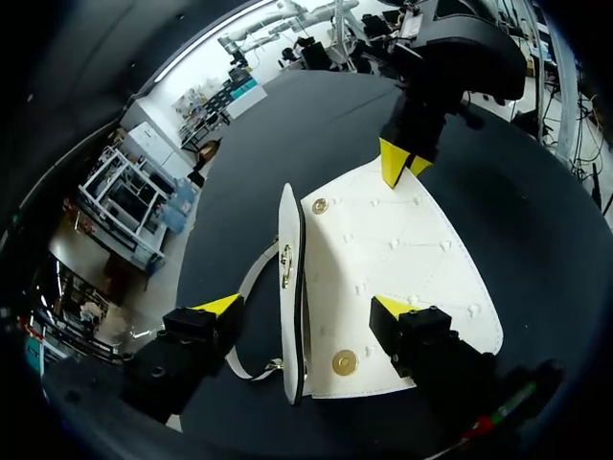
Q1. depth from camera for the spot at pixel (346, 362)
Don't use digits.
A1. thirteen centimetres

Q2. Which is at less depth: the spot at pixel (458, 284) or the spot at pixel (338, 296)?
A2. the spot at pixel (458, 284)

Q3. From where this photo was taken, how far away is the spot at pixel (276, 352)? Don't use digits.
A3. nineteen centimetres

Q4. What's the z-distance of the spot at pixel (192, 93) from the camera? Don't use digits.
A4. four hundred three centimetres

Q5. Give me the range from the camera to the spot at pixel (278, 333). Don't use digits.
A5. twenty centimetres

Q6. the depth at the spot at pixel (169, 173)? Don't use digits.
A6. three hundred sixty centimetres

